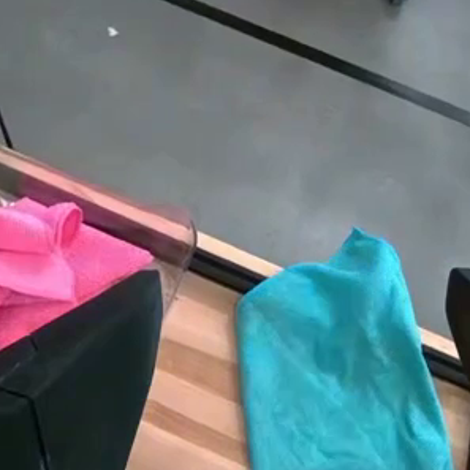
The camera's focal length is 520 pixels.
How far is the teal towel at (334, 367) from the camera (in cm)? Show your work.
Real size ≈ 16.6 cm
Edge pixels: (241, 379), (421, 356)
Apparent size = √((421 − 241)² + (379 − 356)²) = 181 px
Depth = focal length × real size / apparent size = 520 × 16.6 / 181 = 47.7 cm
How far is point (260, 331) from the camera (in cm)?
48.0
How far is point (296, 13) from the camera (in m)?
2.063
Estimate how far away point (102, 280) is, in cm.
45.7
